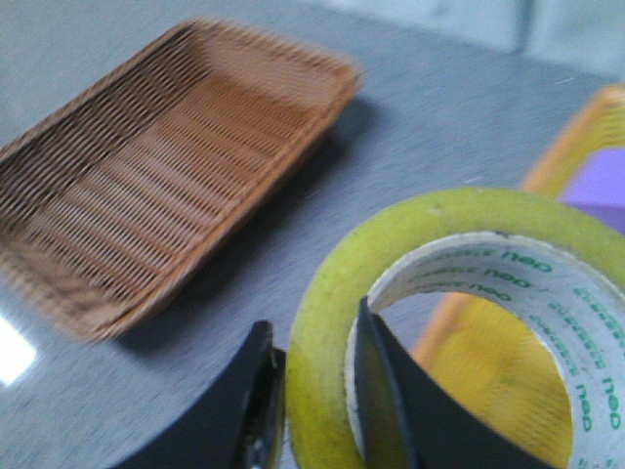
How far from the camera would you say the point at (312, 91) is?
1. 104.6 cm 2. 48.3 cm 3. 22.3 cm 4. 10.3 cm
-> 2. 48.3 cm
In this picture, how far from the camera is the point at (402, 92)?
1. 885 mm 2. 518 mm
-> 2. 518 mm
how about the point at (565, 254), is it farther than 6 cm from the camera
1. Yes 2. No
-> 1. Yes
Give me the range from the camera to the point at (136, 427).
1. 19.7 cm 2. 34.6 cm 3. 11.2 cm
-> 2. 34.6 cm
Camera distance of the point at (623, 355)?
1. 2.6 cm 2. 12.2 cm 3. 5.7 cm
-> 2. 12.2 cm
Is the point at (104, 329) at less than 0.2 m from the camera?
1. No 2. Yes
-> 1. No
